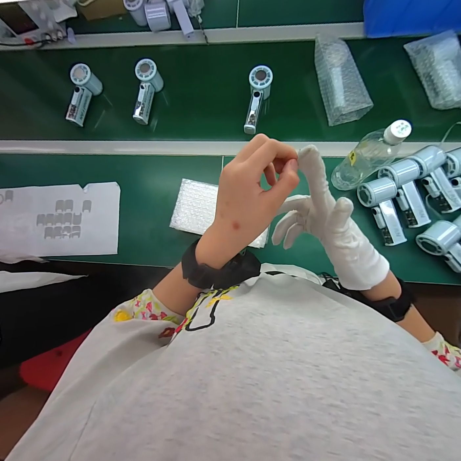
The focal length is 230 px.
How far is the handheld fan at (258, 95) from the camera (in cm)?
57.9
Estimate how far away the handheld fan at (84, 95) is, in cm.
62.6
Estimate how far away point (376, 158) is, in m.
0.42
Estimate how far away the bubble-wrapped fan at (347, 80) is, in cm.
56.4
